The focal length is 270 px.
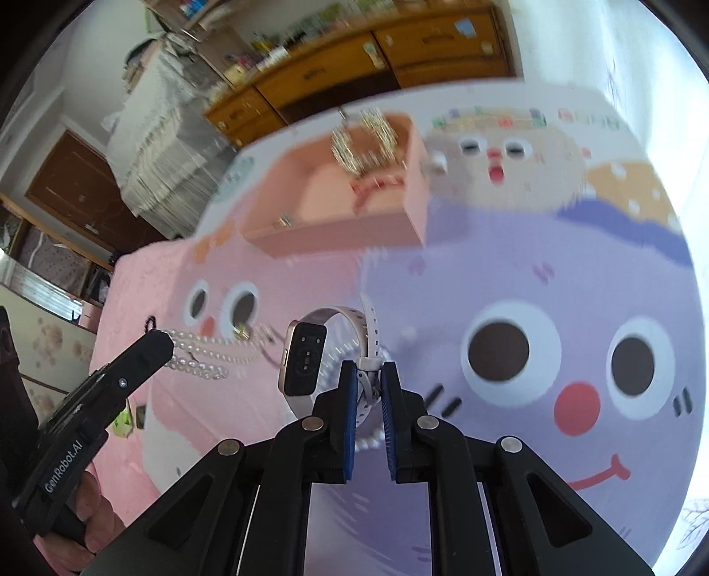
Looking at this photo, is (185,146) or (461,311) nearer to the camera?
(461,311)

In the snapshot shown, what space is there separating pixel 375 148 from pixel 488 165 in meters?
0.122

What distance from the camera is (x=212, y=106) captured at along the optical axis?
803mm

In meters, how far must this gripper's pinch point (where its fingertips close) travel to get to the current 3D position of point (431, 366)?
0.060

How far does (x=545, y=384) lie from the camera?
13.6 centimetres

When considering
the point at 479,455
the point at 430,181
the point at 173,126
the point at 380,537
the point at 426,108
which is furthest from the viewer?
the point at 173,126

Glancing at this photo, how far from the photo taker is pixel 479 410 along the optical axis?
14.9 centimetres

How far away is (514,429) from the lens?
0.135 m

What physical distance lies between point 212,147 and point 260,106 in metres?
0.409

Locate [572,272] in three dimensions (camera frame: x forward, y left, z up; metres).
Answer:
(0.148, -0.143, 0.022)

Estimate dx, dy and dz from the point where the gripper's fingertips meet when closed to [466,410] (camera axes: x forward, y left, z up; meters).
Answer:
(0.023, -0.061, -0.030)

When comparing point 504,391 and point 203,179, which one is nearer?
point 504,391

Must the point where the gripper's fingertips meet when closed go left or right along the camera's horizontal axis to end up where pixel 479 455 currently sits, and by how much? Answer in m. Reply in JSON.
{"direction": "right", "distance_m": 0.033}

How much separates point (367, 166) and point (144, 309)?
94.8 centimetres

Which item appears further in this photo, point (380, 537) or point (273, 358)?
point (273, 358)

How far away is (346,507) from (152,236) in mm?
3314

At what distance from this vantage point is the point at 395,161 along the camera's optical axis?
9.66 inches

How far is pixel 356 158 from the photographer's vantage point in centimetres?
26.6

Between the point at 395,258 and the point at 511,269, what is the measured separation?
9.0 centimetres

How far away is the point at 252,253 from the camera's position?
30.4cm

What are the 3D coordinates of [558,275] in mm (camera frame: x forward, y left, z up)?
(153, -132, 20)

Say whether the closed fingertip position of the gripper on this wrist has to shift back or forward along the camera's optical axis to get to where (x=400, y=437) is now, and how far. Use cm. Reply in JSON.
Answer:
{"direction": "back", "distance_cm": 5.5}

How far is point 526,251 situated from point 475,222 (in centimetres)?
4.7

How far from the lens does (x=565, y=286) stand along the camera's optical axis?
0.148 metres

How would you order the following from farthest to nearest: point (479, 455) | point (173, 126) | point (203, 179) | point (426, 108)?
point (203, 179) > point (173, 126) > point (426, 108) > point (479, 455)

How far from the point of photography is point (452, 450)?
65 mm

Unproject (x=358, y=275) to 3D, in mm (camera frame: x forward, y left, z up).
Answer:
(224, 7, 24)
